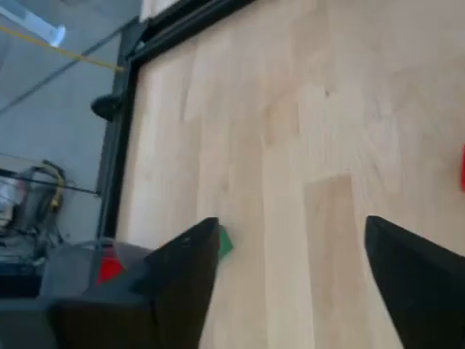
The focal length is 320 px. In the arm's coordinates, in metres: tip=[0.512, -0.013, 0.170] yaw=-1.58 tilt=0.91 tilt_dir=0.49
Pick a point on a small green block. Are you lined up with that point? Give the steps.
Small green block: at (225, 240)
Going straight down, the gripper lands at: (398, 277)
Error right in the picture ≈ -0.010 m
Error up in the picture ≈ -0.006 m (as if seen from straight overhead; perspective puts the point's pixel above the landing spot)
Picture right, in the arm's axes = (cos(yaw), sin(yaw)) = (cos(-1.58), sin(-1.58)) = (-0.009, -1.000)
Picture up, in the arm's axes = (-sin(yaw), cos(yaw)) = (1.000, -0.009)
Move = error right × picture right + error up × picture up = -0.010 × (-0.009, -1.000) + (-0.006) × (1.000, -0.009) = (-0.006, 0.010) m
New position = tip + move = (0.512, -0.013) + (-0.006, 0.010) = (0.506, -0.003) m
Distance to move = √((-0.006)² + 0.010²) = 0.012 m
Lined up (within 0.02 m)? 0.012 < 0.02, so yes
